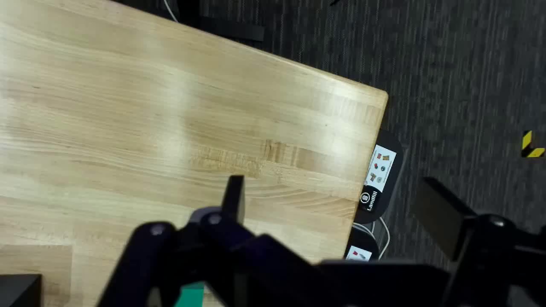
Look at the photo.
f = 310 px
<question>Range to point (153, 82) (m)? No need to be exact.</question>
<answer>0.36 metres</answer>
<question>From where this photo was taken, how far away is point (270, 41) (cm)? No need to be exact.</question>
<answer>128 centimetres</answer>
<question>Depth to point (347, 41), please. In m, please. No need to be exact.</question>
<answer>1.34 metres</answer>
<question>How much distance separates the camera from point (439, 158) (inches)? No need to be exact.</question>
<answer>60 inches</answer>
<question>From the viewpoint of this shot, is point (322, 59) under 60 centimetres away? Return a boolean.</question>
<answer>false</answer>
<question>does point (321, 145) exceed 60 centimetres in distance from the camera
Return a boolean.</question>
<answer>false</answer>
